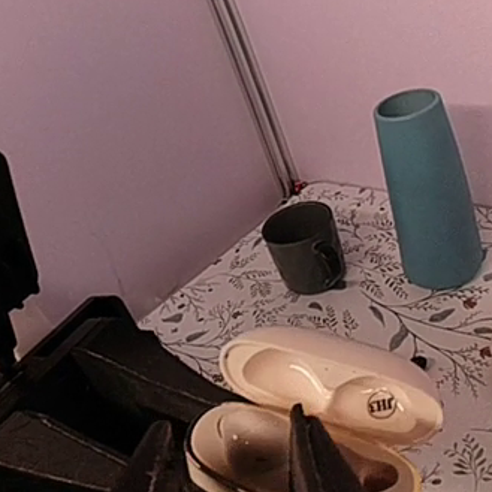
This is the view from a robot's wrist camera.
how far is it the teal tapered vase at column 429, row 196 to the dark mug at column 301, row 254 Roughly 6.7 inches.
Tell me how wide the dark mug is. Roughly 3.2 inches.
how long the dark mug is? Approximately 4.6 inches.
